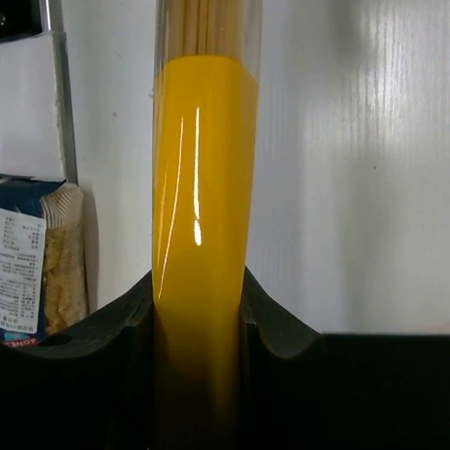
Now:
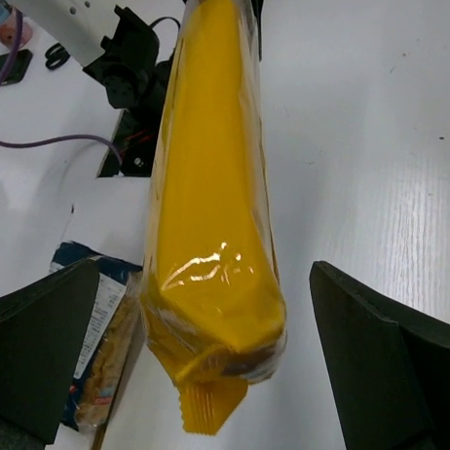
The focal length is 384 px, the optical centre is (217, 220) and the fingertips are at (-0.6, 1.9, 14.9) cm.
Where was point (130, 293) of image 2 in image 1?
[53, 224]
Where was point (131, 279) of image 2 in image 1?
[47, 205]
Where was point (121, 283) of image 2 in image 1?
[36, 217]
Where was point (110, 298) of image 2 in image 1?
[31, 238]
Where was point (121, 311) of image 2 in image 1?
[52, 248]
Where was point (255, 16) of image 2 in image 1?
out of view
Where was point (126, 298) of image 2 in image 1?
[51, 231]
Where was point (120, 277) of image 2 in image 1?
[31, 207]
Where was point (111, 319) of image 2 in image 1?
[44, 261]
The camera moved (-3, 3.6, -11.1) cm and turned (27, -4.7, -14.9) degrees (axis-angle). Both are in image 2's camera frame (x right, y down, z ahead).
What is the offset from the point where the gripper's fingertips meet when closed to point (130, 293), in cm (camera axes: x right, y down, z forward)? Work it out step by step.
Match in image 1: (53, 224)
Lens distortion: small
Without the rotation = (53, 224) rotated by (-27, 4.7, 14.9) degrees = (56, 371)
Shift in y = 371 - 293 = 78 px
Pixels from centre = 371 - 220 = 151 px
Depth = (focal length × move down - pixels from centre × move ahead) / shift = (384 × 3.6 - 151 × (-11.1)) / 78 = (1382.4 - (-1676.1)) / 78 = 3058.5 / 78 = 39.2 cm
Right of the camera = (x - centre x) × depth / focal length = (130 - 217) × 39.2 / 384 = -8.9 cm
Down from the camera = (y - centre y) × depth / focal length = (293 - 220) × 39.2 / 384 = 7.5 cm
Offset = (right, down, depth) - fingertips = (-8.9, 7.5, 39.2) - (-0.6, 1.9, 14.9) = (-8.3, 5.6, 24.3) cm
If I closed now, would that point be between the fingertips? no
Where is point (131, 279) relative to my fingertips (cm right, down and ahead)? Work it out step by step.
Match in image 1: (47, 205)
Lens distortion: small
Without the rotation = (47, 205) rotated by (-27, 4.7, 14.9) degrees = (59, 349)
Shift in x = 59 - 131 = -72 px
Pixels from centre = 59 - 217 = -158 px
Depth = (focal length × move right - pixels from centre × move ahead) / shift = (384 × (-3) - (-158) × (-11.1)) / (-72) = (-1152 - 1753.8) / (-72) = -2905.8 / (-72) = 40.4 cm
Right of the camera = (x - centre x) × depth / focal length = (131 - 217) × 40.4 / 384 = -9.0 cm
Down from the camera = (y - centre y) × depth / focal length = (279 - 220) × 40.4 / 384 = 6.2 cm
Offset = (right, down, depth) - fingertips = (-9.0, 6.2, 40.4) - (-0.6, 1.9, 14.9) = (-8.4, 4.3, 25.5) cm
If I closed now, would that point be between the fingertips? no
